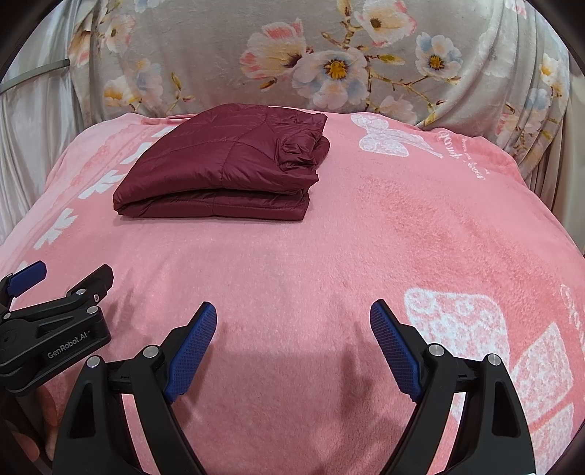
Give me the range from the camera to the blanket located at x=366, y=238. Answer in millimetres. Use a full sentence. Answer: The range from the camera to the blanket located at x=366, y=238 is 207 mm.
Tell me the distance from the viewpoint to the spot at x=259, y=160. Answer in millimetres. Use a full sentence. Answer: Measured from the camera, the spot at x=259, y=160 is 212 mm away.
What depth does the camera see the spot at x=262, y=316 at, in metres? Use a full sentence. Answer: From the lens, the spot at x=262, y=316 is about 0.149 m away.
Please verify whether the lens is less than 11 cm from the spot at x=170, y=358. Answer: yes
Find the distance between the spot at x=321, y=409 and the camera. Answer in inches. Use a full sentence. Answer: The spot at x=321, y=409 is at a depth of 4.0 in.
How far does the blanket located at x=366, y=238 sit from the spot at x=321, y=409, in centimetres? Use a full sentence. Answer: The spot at x=321, y=409 and the blanket located at x=366, y=238 are 15.3 cm apart.
